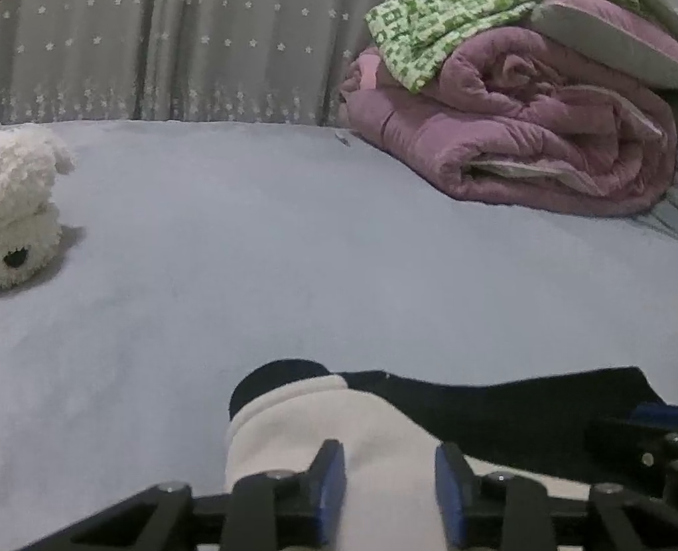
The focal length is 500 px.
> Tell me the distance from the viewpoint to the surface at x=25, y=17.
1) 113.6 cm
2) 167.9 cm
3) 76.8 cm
2
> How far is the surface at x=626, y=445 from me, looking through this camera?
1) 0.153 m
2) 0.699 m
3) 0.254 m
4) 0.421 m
1
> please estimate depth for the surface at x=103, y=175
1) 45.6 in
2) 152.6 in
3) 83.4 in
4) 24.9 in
4
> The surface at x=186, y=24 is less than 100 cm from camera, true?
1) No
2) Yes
1
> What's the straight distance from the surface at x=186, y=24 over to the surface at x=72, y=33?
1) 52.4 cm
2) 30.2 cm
1
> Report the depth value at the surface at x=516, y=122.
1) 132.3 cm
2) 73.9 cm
2
